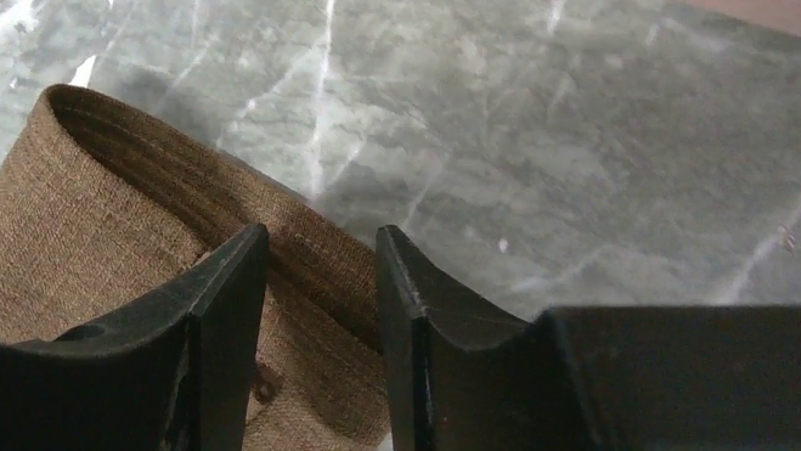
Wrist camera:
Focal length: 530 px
the brown napkin seen at (116, 198) axial distance ahead of gripper ... 9 millimetres
end effector lateral offset to the brown napkin seen at (116, 198) ... 59 millimetres to the left
